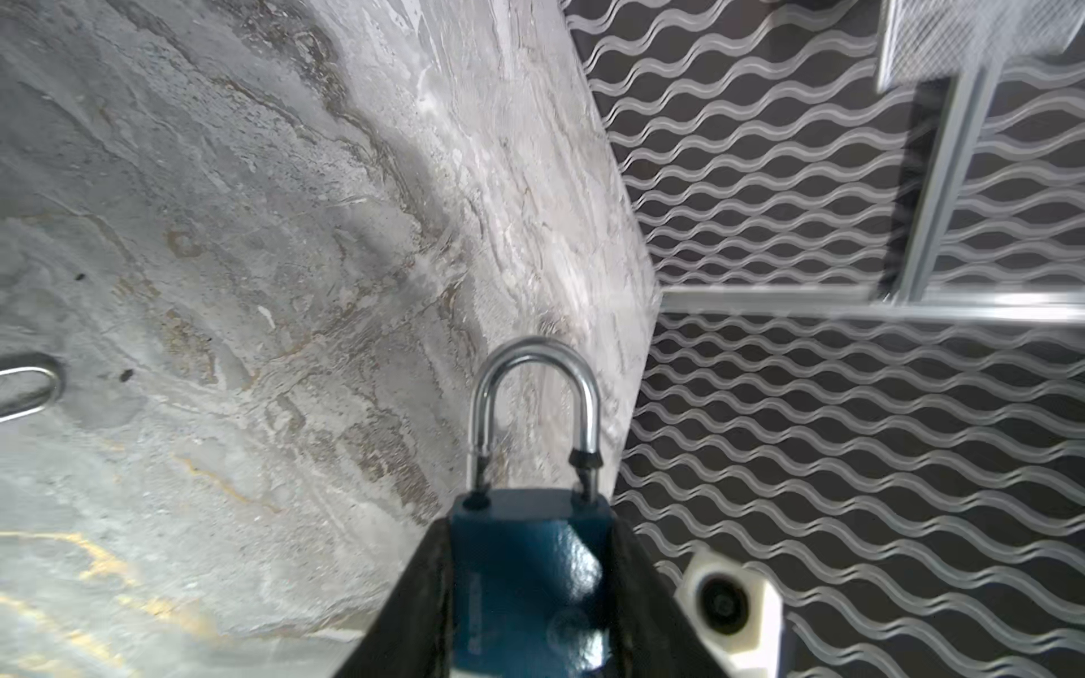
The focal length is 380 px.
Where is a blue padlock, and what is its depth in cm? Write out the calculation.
Position in the image: (529, 538)
Edge pixels: (453, 507), (610, 507)
Span in the image = 610 - 453 = 157 px
Real span ≈ 3.4 cm
Depth = focal length · real span / span in the image = 380 · 3.4 / 157 = 8.2 cm
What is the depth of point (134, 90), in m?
0.178
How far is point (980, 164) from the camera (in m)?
0.453
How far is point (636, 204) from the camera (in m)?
0.710
